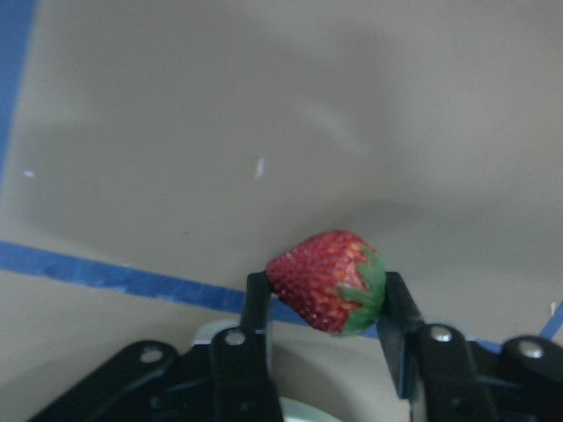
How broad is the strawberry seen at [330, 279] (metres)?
It's about 0.032 metres across.
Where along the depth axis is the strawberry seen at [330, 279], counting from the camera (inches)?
Roughly 5.4 inches.
